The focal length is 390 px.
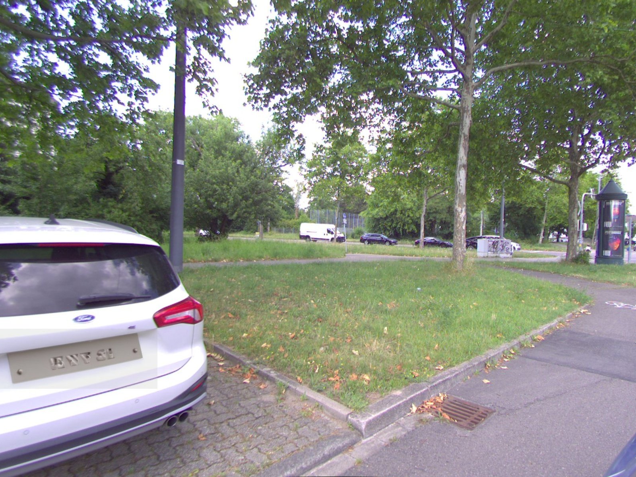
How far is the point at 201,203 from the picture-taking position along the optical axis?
941 inches

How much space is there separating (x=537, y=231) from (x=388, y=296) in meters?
66.2

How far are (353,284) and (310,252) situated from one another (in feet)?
35.6

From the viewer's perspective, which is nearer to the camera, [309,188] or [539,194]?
[309,188]

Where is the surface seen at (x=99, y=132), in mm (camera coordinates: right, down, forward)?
(-7097, -3330, 13177)

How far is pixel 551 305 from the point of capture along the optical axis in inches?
292

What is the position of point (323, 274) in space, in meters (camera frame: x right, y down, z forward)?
(0.17, 0.99, 11.28)

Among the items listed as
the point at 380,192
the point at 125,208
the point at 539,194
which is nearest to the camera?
the point at 125,208

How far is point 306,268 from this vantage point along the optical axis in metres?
12.7

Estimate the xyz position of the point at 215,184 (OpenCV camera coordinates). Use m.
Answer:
(-6.11, -3.11, 23.84)

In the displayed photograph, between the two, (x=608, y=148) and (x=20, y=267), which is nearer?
(x=20, y=267)

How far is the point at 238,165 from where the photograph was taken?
82.3 feet

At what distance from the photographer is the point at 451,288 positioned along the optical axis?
8.66m

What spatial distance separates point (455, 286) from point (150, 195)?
16.5 m

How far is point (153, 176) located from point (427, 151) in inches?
536

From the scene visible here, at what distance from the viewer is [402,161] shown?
1791cm

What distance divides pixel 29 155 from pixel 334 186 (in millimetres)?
29060

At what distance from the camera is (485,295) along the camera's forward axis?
8124 millimetres

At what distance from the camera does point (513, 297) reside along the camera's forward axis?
807cm

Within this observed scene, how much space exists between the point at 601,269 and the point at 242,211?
19233 mm

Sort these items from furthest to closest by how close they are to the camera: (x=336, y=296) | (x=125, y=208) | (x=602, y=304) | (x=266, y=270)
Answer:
(x=125, y=208), (x=266, y=270), (x=602, y=304), (x=336, y=296)

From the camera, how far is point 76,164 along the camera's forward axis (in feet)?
55.2

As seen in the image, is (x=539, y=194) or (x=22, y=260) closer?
(x=22, y=260)
